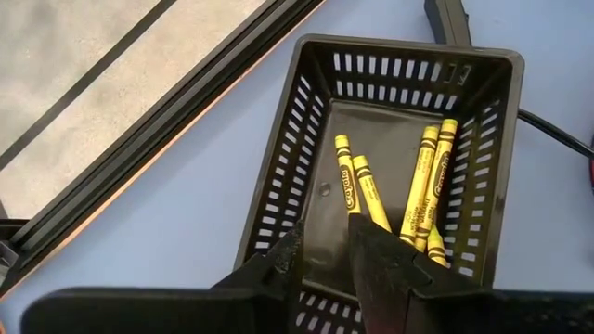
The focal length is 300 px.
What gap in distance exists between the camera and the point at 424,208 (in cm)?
17.4

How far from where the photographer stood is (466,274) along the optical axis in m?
0.137

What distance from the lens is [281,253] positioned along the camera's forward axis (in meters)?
0.070

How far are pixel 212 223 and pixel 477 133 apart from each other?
0.583ft

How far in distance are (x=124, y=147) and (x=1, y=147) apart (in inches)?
72.12

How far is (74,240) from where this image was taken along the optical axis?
0.243m

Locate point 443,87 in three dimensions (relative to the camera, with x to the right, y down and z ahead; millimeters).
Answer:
(80, -46, 168)

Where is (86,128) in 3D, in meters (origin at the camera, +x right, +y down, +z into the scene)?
(-0.967, -0.188, 1.352)

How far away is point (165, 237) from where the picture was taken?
0.224 meters

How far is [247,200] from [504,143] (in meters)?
0.155

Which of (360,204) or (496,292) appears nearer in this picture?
(496,292)

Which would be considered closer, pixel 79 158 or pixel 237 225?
pixel 237 225

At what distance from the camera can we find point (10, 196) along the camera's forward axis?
138.8 cm

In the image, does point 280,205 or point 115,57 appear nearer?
point 280,205

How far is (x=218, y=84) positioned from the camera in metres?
0.228

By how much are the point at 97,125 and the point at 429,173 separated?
1.534m

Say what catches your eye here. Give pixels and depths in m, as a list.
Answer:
- black basket (390, 139): 0.194 m

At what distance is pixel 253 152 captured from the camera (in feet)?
0.718
